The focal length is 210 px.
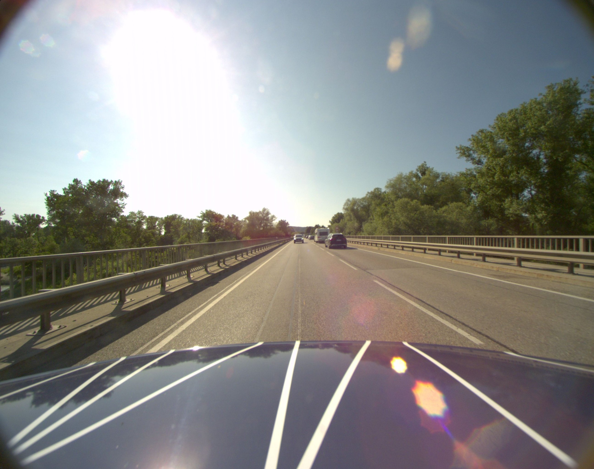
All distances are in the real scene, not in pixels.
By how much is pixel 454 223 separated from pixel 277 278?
21.0 metres

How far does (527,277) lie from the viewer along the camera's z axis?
6.44 meters

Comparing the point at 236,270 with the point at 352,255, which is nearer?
the point at 236,270

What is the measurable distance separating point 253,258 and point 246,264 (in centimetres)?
193

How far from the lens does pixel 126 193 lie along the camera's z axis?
7604 centimetres

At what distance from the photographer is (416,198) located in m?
39.4

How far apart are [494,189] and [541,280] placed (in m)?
59.0

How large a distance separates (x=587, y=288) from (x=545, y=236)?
5432 centimetres

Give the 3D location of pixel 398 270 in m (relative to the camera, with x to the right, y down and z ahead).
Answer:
(4.48, 1.49, 9.28)

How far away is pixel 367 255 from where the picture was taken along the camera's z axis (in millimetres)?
16108

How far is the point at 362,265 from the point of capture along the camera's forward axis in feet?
36.5

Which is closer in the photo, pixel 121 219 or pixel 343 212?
pixel 343 212

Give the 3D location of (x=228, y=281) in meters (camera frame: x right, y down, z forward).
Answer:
(-2.65, 1.68, 7.90)

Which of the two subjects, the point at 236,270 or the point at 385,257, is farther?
the point at 385,257

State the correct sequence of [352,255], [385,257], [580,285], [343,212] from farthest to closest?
1. [343,212]
2. [352,255]
3. [385,257]
4. [580,285]

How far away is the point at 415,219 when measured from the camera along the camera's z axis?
2343 cm

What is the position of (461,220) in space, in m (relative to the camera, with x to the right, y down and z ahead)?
(17.59, -1.72, 22.45)

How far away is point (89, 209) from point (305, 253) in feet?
278

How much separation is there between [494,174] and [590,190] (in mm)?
18093

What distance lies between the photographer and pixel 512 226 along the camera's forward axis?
149 ft

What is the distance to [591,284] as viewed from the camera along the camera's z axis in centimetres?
548

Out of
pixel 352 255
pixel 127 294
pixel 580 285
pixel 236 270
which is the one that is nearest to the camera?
pixel 127 294

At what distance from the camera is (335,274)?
8.83m
